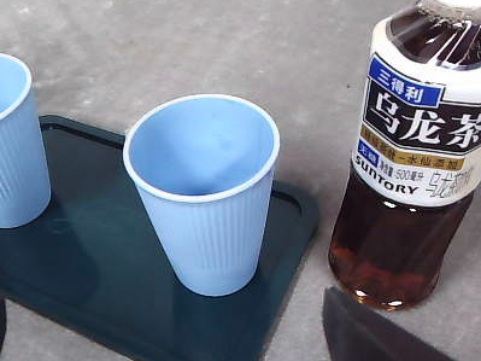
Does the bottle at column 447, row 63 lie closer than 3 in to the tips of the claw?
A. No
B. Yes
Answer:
A
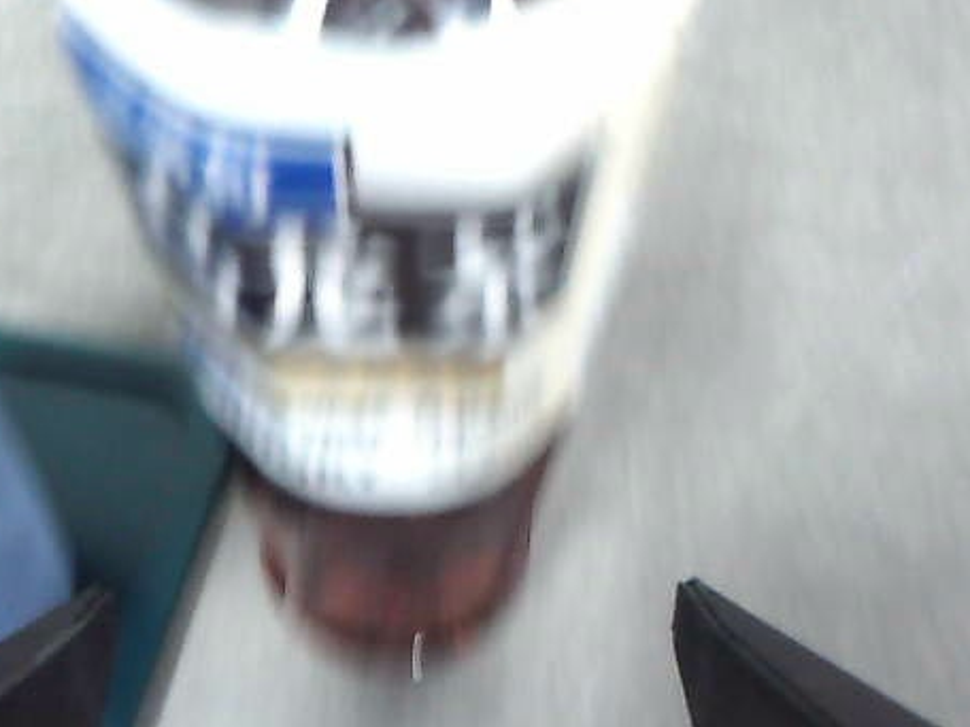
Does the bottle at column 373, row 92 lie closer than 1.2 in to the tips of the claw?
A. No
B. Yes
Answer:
A
